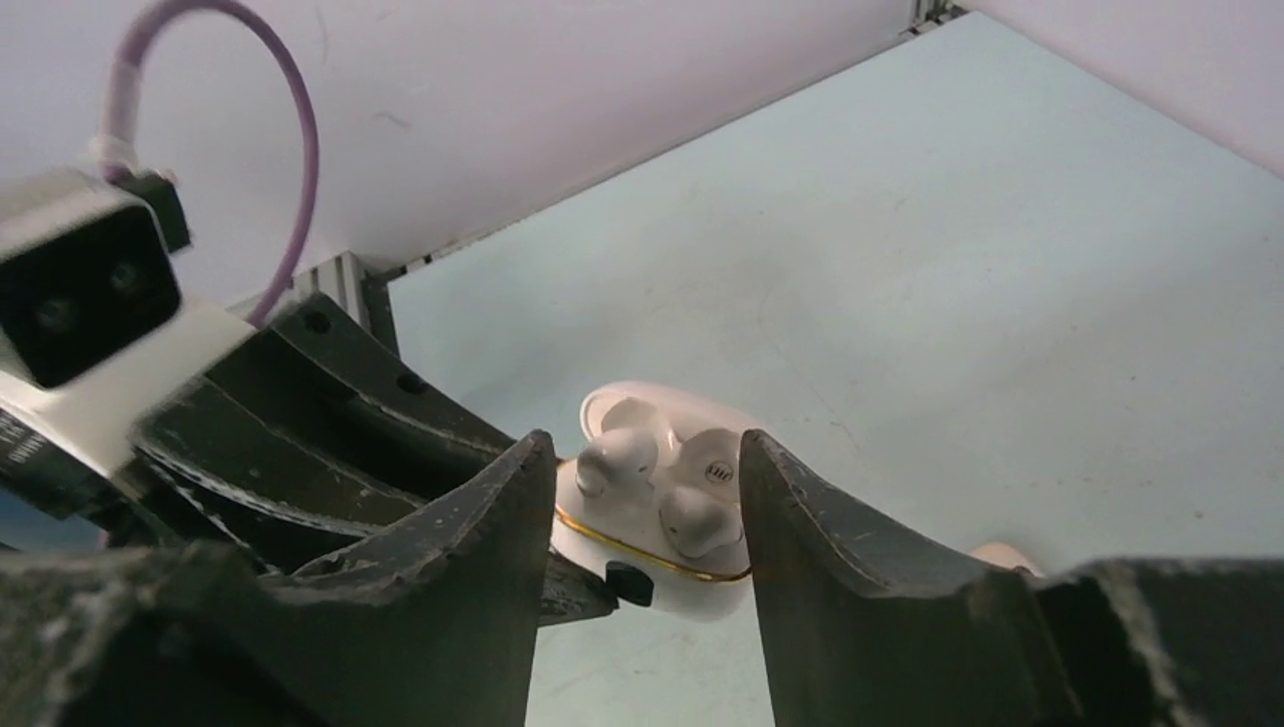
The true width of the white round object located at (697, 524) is 1.8 centimeters.
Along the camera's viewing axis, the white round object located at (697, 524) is 14.4 centimeters out.
